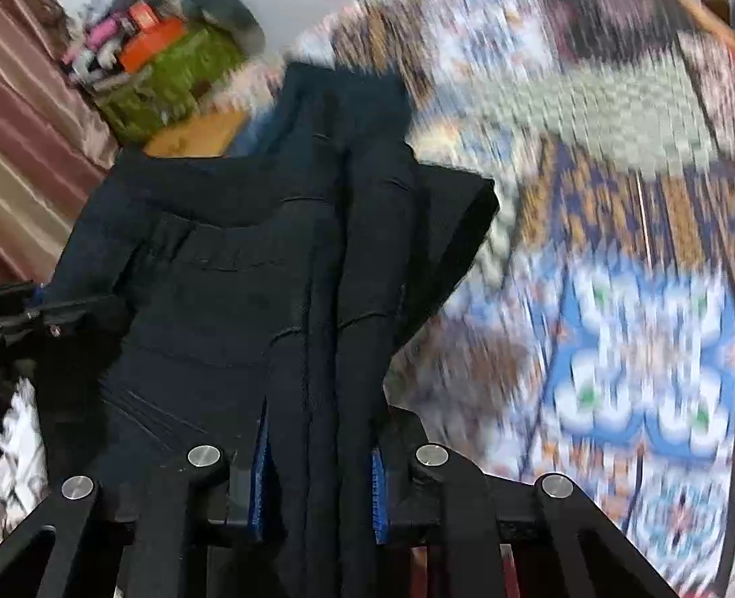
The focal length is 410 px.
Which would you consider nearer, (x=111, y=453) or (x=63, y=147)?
(x=111, y=453)

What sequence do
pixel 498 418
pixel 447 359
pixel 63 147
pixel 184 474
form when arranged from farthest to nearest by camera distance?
pixel 63 147 > pixel 447 359 > pixel 498 418 > pixel 184 474

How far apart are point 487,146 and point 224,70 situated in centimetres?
152.2

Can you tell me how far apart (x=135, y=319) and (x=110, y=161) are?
1.74 meters

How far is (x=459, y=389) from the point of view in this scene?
235 mm

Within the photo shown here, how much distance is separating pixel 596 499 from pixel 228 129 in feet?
2.72

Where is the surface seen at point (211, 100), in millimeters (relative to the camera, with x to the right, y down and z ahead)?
(-411, -540, 968)

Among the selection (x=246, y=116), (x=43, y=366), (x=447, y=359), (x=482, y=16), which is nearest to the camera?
(x=43, y=366)

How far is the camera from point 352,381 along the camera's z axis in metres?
0.09

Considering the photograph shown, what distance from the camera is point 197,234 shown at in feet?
0.59

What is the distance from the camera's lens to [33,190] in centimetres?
118.3

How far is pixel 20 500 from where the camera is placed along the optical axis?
1.576ft

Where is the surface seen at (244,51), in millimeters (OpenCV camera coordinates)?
(-519, -1105, 1541)

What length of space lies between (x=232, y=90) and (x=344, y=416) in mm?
1072

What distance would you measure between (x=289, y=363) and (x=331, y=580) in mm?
51

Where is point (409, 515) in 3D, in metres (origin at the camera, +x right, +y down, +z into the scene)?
(0.009, 0.039, 0.067)

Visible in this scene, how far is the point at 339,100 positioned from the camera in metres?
0.49

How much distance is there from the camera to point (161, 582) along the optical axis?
43 mm

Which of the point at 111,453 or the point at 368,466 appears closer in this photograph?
the point at 368,466

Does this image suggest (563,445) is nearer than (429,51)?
Yes

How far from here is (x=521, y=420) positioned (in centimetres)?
20.9

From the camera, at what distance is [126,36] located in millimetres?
1136

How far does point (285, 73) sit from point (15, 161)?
4.568 feet
